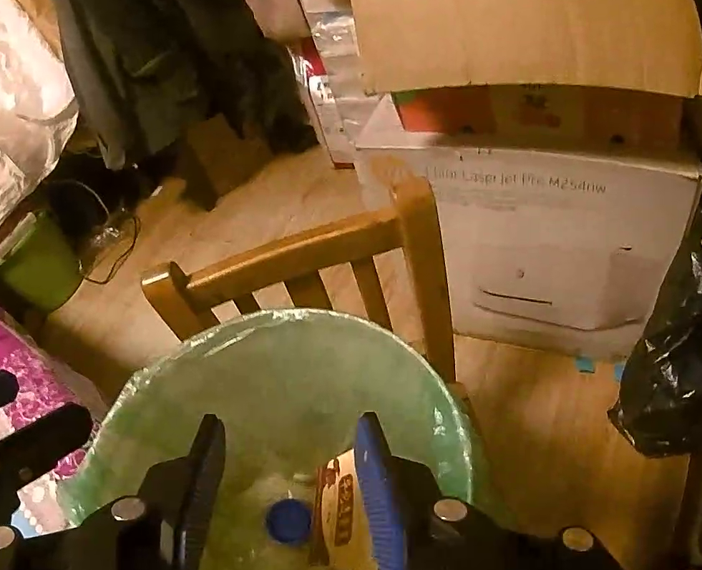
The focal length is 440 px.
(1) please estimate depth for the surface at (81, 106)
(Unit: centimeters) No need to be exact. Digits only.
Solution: 93
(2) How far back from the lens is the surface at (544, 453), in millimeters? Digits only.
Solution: 656
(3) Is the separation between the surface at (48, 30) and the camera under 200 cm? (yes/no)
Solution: yes
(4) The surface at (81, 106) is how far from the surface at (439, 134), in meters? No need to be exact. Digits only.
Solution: 0.93
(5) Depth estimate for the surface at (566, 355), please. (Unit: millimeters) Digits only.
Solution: 752
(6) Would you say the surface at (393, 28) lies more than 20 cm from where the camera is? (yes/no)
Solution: yes
